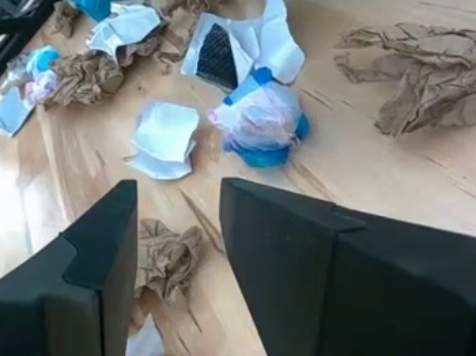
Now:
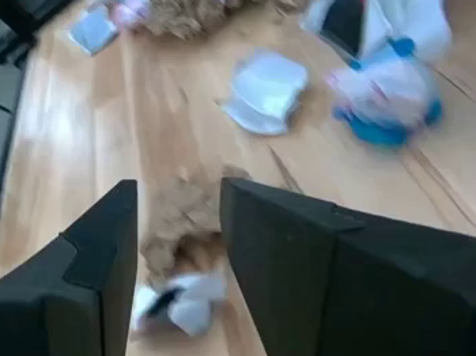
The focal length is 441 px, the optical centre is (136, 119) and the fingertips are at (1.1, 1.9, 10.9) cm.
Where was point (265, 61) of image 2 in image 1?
[159, 111]
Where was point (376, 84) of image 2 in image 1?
[244, 114]
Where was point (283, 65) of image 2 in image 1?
[176, 111]
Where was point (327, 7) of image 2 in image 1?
[199, 51]
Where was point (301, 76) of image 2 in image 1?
[194, 117]
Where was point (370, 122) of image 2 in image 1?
[254, 148]
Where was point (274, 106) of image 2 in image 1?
[176, 151]
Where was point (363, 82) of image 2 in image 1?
[235, 113]
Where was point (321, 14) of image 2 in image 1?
[196, 58]
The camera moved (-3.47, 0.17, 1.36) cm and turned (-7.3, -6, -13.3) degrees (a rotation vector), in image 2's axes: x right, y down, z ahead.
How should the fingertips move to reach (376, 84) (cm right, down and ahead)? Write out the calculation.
In image 1: (244, 114)
Lens distortion: small
With the camera's turn undone = (244, 114) rotated by (7.3, 6, 13.3) degrees = (300, 88)
Parallax in x = 300 - 376 = -76 px
Pixels from centre = 300 - 136 = 164 px
Depth = (focal length · move right - pixels from centre · move ahead) / parallax = (441 · (-3.47) - 164 · 1.36) / (-76) = (-1530.27 - 223.04) / (-76) = -1753.31 / (-76) = 23.1 cm
Right of the camera = (x - centre x) · depth / focal length = (376 - 136) · 23.1 / 441 = 12.6 cm
Down from the camera = (y - centre y) · depth / focal length = (84 - 119) · 23.1 / 441 = -1.8 cm
Offset = (right, down, depth) - fingertips = (12.6, -1.8, 23.1) - (1.1, 1.9, 10.9) = (11.5, -3.7, 12.2) cm
Between the fingers? no
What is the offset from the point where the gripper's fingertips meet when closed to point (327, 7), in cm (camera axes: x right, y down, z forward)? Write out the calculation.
In image 1: (199, 51)
Lens distortion: small
With the camera's turn undone = (199, 51) rotated by (7.3, 6, 13.3) degrees = (271, 13)
Parallax in x = 271 - 327 = -56 px
Pixels from centre = 271 - 136 = 135 px
Depth = (focal length · move right - pixels from centre · move ahead) / parallax = (441 · (-3.47) - 135 · 1.36) / (-56) = (-1530.27 - 183.6) / (-56) = -1713.87 / (-56) = 30.6 cm
Right of the camera = (x - centre x) · depth / focal length = (327 - 136) · 30.6 / 441 = 13.3 cm
Down from the camera = (y - centre y) · depth / focal length = (7 - 119) · 30.6 / 441 = -7.8 cm
Offset = (right, down, depth) - fingertips = (13.3, -7.8, 30.6) - (1.1, 1.9, 10.9) = (12.2, -9.7, 19.7) cm
Between the fingers? no
